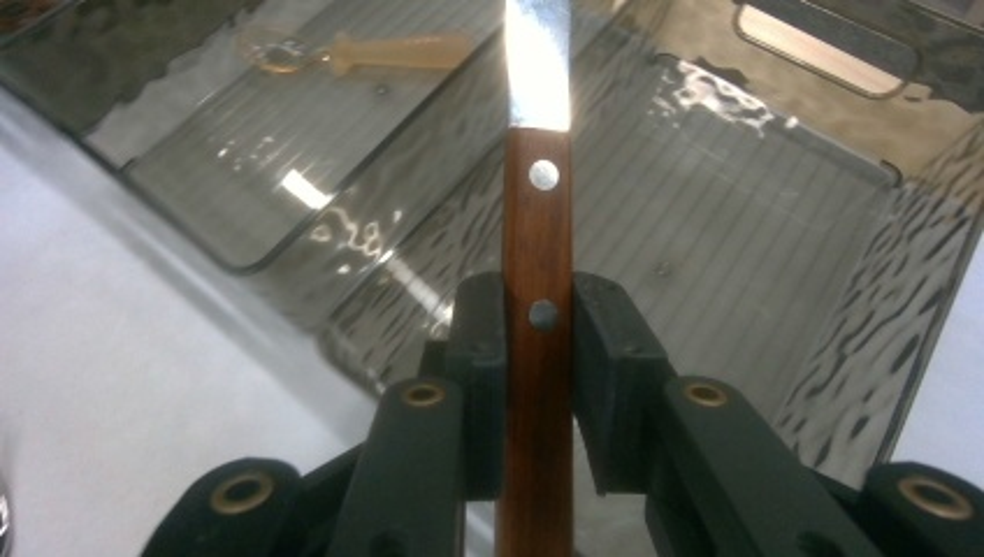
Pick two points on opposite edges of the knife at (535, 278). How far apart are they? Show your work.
Actual size ≈ 1.2 cm
Endpoints: (507, 278), (572, 278)
Size in the image = 572 - 507 = 65 px
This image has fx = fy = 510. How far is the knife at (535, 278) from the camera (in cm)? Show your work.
Distance = focal length * actual size / size in the image = 510 * 1.2 / 65 = 9.4 cm
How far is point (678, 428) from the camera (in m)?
0.063
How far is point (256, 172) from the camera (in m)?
0.265
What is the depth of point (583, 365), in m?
0.083
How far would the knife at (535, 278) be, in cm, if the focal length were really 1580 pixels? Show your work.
Distance = focal length * actual size / size in the image = 1580 * 1.2 / 65 = 29.2 cm
